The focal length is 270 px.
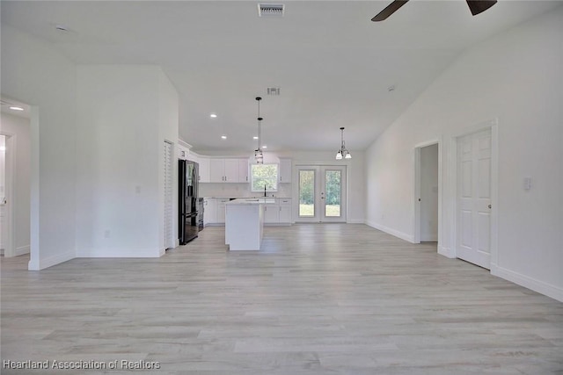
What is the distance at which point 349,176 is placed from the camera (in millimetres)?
8977

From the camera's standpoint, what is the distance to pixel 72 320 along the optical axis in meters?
2.28

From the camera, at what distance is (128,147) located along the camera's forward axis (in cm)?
439

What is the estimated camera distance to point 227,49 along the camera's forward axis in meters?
3.94

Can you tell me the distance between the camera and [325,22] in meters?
3.28

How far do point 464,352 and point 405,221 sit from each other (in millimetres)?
4416

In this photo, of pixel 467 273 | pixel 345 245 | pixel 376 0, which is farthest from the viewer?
pixel 345 245

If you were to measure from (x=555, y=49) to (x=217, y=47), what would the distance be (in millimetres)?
3991

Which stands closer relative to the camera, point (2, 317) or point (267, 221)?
point (2, 317)

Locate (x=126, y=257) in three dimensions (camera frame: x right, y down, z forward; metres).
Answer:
(-2.49, 1.13, 4.32)

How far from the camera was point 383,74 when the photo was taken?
464 cm

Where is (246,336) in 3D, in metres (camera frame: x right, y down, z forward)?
(-0.26, 1.12, 2.03)

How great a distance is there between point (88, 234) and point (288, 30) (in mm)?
4344

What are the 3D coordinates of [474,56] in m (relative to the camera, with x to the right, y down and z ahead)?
(2.77, -1.88, 3.87)

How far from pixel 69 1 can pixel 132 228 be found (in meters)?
3.08

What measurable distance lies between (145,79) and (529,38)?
5208mm

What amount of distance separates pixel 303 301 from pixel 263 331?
2.16ft

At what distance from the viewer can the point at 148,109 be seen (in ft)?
14.4

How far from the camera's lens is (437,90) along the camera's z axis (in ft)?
15.7

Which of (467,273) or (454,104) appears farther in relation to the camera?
(454,104)

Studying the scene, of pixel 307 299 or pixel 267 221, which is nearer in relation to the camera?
pixel 307 299

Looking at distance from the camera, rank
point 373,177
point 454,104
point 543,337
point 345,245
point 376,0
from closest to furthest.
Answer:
point 543,337, point 376,0, point 454,104, point 345,245, point 373,177

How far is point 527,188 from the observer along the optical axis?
312 centimetres
